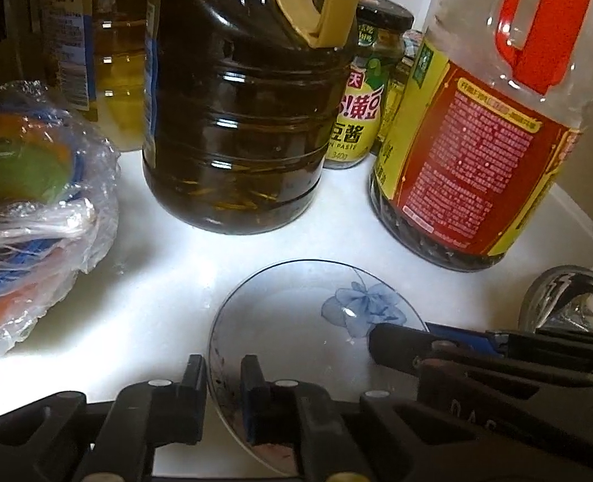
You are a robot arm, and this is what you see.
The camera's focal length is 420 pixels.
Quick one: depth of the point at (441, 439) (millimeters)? 78 millimeters
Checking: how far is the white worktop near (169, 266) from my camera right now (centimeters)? 21.3 centimeters
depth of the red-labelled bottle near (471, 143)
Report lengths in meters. 0.201 meters
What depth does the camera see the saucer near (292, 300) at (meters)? 0.200 meters
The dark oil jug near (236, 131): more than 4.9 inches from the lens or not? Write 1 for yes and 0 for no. 1
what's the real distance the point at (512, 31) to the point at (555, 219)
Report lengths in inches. 6.5 inches
